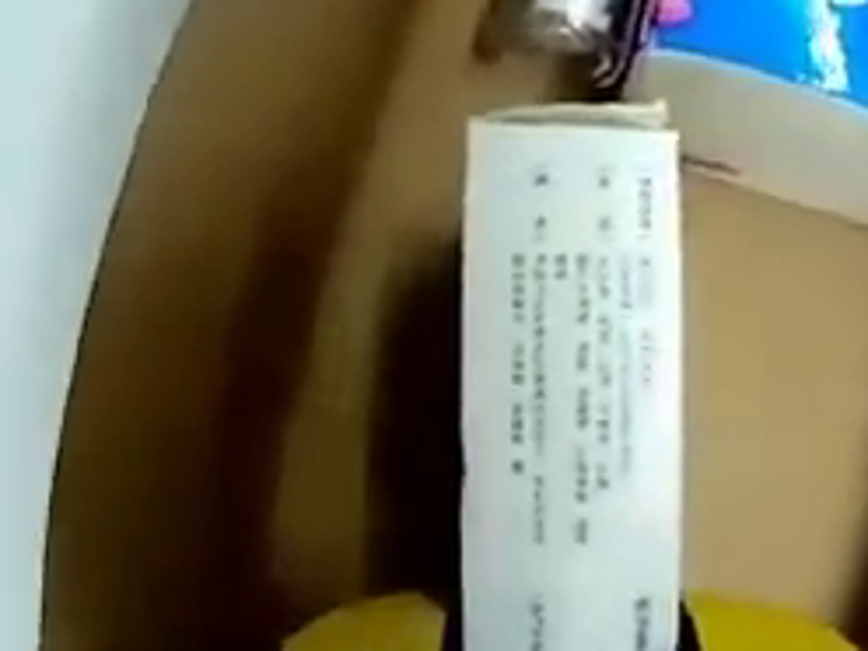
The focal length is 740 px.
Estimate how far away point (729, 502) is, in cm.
15.4
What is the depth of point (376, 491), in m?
0.15
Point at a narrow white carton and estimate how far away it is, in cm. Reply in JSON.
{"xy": [572, 278], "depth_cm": 8.8}
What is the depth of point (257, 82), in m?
0.09
